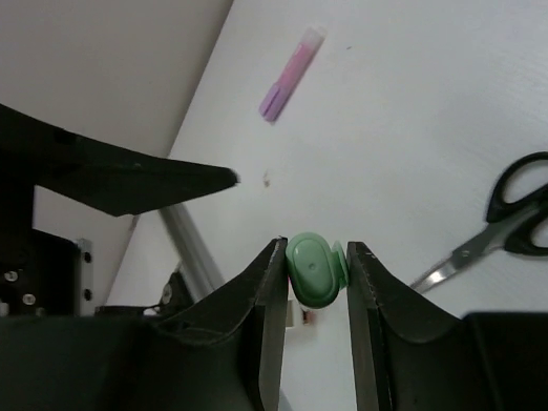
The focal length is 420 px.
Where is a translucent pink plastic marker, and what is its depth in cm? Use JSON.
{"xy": [280, 93], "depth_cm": 47.6}
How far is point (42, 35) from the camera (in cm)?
54.5
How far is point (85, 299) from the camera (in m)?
0.210
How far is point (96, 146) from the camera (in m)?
0.184
